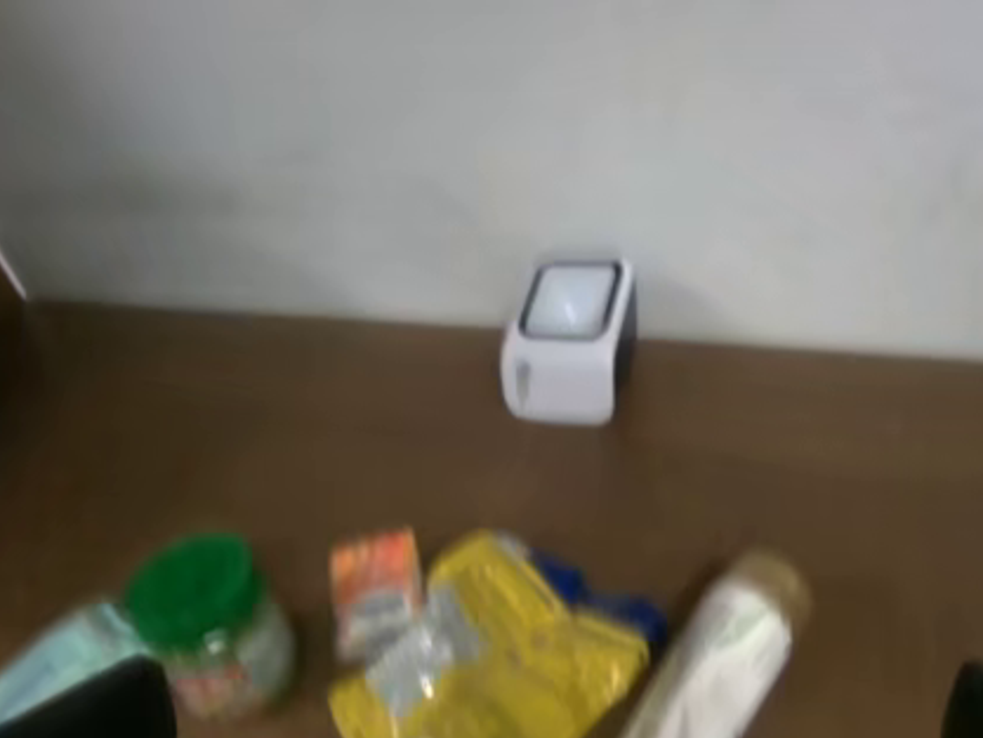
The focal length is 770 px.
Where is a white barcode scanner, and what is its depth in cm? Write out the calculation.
Position in the image: (571, 331)
Opposite edges: (569, 262), (569, 423)
Size in the image = 423 − 262 = 161 px
Real size ≈ 13.3 cm
Distance from the camera = focal length × real size ÷ size in the image = 770 × 13.3 ÷ 161 = 63.6 cm
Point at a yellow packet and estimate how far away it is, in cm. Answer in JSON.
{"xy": [498, 680], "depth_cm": 37.6}
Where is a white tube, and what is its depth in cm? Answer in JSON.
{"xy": [713, 680], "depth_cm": 33.6}
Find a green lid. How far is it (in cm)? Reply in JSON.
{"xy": [194, 590], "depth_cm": 38.2}
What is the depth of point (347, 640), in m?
0.419
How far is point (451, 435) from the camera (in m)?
0.610
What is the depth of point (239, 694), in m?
0.402
